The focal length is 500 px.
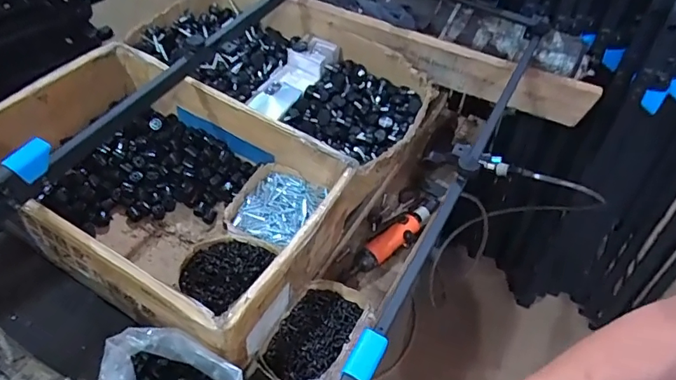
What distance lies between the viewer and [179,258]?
82.6 centimetres

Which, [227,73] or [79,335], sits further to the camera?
[227,73]

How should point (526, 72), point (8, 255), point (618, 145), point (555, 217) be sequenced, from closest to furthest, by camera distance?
point (8, 255) < point (526, 72) < point (618, 145) < point (555, 217)

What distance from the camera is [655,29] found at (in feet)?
3.020

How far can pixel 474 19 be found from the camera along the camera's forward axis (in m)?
1.074

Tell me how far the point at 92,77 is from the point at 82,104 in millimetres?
54

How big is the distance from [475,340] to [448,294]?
15.3 centimetres

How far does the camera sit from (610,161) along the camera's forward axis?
43.61 inches

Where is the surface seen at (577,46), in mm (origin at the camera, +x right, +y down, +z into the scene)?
(491, -296, 1057)

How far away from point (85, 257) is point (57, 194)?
0.682 feet

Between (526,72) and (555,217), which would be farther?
(555,217)

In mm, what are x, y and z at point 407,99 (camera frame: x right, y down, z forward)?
(143, -186, 1035)

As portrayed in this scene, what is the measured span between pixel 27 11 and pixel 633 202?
175.8 centimetres

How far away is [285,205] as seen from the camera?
0.836 metres

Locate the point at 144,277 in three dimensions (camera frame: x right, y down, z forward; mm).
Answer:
(-238, 107, 601)

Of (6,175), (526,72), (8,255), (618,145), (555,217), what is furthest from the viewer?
(555,217)

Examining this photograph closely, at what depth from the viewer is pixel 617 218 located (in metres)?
1.253

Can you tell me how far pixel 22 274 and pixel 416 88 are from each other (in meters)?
0.822

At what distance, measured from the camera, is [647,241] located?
1.270 meters

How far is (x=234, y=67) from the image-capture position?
1065 millimetres

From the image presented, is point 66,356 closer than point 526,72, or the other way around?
point 66,356

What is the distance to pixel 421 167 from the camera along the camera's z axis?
3.454 ft

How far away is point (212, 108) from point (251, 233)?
252mm
